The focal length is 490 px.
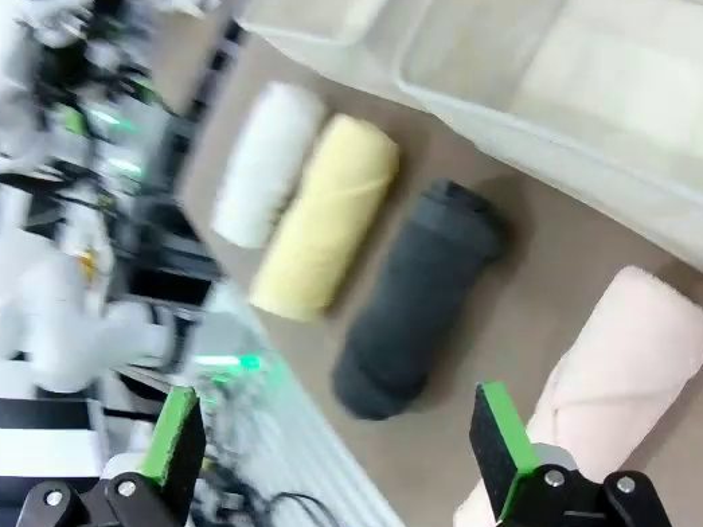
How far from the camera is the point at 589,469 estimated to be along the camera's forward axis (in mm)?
239

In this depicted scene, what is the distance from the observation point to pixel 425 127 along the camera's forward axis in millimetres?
478

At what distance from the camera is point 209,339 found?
86.0 centimetres

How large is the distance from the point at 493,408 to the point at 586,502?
36 mm

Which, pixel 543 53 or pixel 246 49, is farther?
pixel 246 49

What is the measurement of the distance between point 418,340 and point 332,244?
14.9 cm

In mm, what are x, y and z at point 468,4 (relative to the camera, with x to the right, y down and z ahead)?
(94, -207, 345)

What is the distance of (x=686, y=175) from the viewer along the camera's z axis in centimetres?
28.2

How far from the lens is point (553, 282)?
0.35m

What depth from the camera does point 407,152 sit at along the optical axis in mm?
489

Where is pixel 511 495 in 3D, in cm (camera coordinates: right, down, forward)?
(3.6, 5.1, 9.5)

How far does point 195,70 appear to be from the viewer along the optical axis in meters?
1.57

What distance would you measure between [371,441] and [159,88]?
75.76 inches

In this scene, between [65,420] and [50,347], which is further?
[65,420]

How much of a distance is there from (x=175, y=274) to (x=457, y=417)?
1.83 meters

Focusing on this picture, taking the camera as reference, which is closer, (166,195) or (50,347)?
(50,347)

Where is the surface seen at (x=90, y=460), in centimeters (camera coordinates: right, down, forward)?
(-63.1, 47.5, 99.5)

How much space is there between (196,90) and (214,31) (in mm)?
219

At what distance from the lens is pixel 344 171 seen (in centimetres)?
45.3

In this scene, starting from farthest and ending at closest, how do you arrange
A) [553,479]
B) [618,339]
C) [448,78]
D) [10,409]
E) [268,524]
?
[10,409] > [268,524] > [448,78] > [618,339] > [553,479]

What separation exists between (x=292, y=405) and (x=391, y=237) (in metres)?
0.41

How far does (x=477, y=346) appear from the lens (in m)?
0.39

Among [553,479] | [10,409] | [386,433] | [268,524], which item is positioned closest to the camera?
[553,479]
